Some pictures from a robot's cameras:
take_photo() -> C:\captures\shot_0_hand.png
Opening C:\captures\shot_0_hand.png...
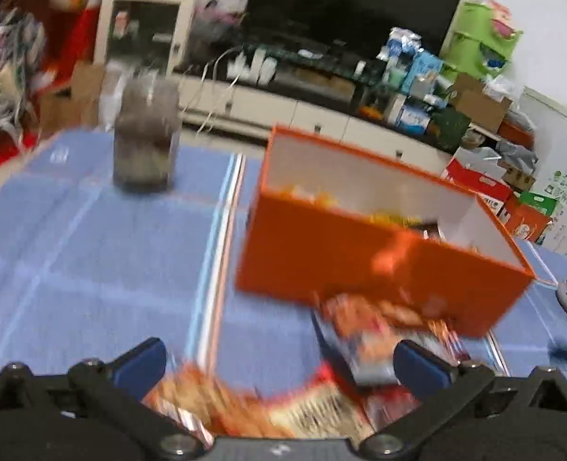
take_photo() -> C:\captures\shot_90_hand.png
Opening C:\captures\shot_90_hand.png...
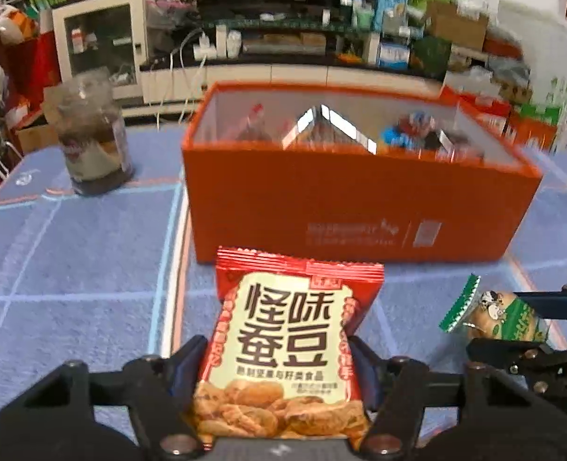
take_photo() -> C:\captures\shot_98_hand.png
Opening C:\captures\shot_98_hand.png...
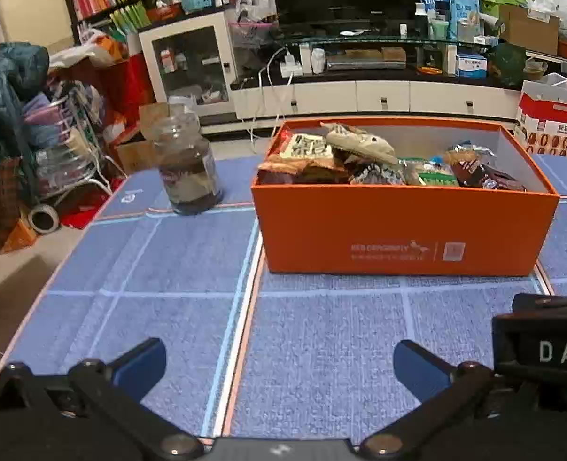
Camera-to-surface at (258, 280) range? 14 inches.
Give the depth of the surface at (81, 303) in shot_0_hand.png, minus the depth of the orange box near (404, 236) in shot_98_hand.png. -2 inches.
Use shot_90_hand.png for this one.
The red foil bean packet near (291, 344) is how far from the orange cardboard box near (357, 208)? 5 inches.
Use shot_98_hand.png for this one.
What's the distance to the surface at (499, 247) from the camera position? 11 inches.
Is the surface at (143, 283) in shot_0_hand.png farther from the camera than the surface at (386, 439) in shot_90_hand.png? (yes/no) Yes.
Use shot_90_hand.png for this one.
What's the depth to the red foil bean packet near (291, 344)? 5 inches.
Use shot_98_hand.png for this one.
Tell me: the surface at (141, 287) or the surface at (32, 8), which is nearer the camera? The surface at (141, 287).
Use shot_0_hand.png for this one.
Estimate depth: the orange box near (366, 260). 11 inches.
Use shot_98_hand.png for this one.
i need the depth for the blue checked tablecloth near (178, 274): 15 inches.
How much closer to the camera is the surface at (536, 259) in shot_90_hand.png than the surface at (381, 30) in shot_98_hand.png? 45 inches.
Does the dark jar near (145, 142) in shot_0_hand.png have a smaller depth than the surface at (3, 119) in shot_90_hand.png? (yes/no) Yes.
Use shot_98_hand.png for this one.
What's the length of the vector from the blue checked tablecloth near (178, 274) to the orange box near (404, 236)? 10 inches.
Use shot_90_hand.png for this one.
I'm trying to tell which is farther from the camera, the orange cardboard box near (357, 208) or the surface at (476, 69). The surface at (476, 69).
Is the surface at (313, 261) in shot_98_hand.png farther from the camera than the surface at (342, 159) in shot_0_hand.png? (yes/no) No.
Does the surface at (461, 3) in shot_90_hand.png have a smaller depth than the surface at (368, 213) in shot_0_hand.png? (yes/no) No.
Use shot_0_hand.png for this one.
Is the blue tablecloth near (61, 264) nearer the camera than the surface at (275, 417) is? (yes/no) No.
